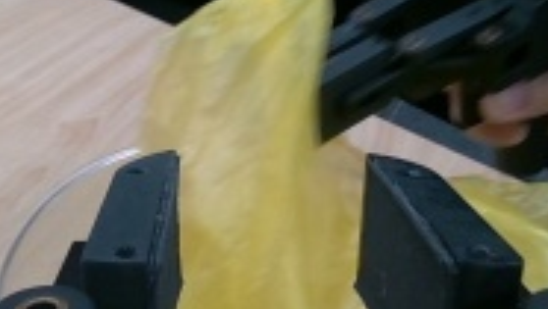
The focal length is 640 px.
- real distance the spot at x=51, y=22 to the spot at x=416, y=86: 45.5 cm
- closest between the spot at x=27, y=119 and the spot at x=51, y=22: The spot at x=27, y=119
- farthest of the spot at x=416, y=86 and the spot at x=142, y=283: The spot at x=416, y=86
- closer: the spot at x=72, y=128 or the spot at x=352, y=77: The spot at x=352, y=77
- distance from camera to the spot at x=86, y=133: 47.0 cm
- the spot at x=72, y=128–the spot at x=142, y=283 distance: 42.4 cm
